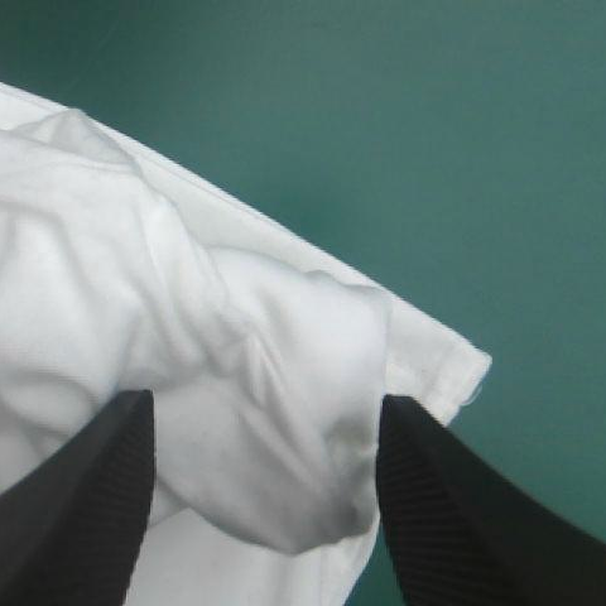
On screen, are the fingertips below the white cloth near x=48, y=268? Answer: yes
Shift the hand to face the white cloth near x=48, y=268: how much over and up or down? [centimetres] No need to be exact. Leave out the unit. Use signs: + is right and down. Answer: (-4, -4)
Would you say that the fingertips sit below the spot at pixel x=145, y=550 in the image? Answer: no
